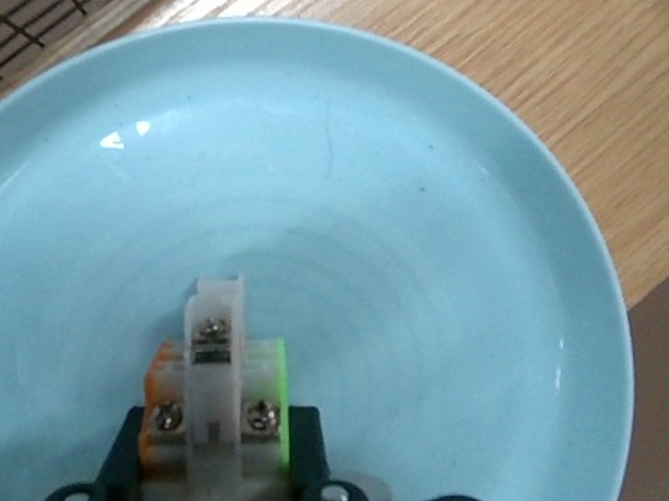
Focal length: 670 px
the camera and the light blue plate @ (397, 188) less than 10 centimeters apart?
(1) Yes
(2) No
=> (2)
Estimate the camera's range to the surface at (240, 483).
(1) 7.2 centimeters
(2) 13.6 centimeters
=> (2)
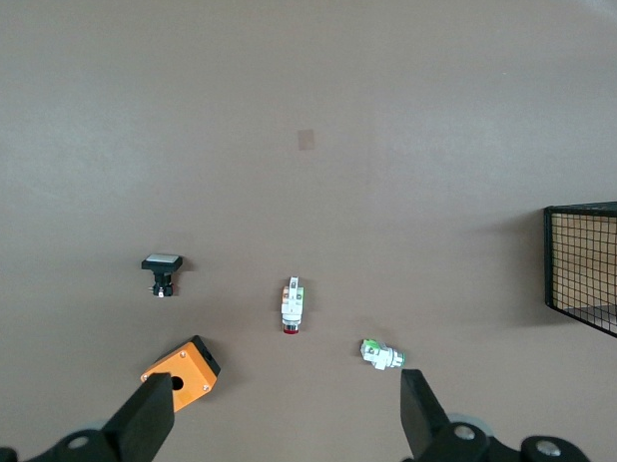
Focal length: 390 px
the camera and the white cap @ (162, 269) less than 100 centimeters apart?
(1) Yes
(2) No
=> (1)
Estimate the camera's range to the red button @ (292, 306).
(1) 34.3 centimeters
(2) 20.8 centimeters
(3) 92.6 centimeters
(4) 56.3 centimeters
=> (4)
